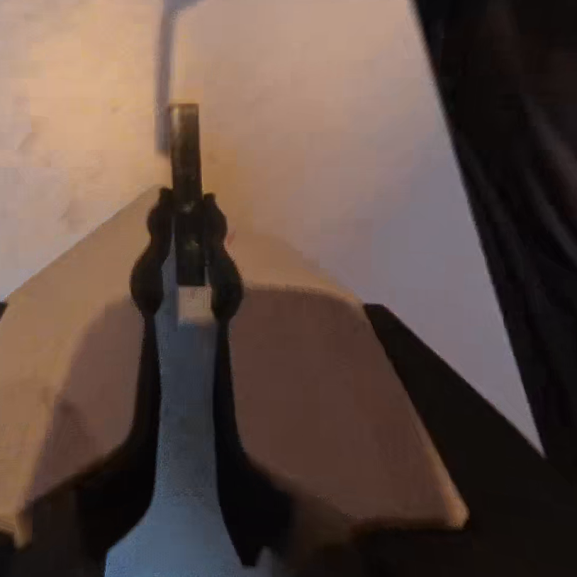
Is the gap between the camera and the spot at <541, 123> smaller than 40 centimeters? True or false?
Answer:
True.
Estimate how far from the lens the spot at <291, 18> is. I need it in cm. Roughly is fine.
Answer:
Estimated at 15 centimeters.
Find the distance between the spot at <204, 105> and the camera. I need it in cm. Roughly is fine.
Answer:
The depth is 15 centimeters.
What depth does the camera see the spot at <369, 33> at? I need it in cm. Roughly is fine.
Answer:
Close to 16 centimeters.
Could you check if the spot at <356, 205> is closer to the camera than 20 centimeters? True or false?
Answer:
True.
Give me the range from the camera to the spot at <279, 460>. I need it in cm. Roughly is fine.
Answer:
7 centimeters, roughly.
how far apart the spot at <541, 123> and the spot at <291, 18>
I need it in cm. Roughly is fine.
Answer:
Just about 12 centimeters.
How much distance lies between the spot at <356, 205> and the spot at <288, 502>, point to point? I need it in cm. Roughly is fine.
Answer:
They're about 11 centimeters apart.
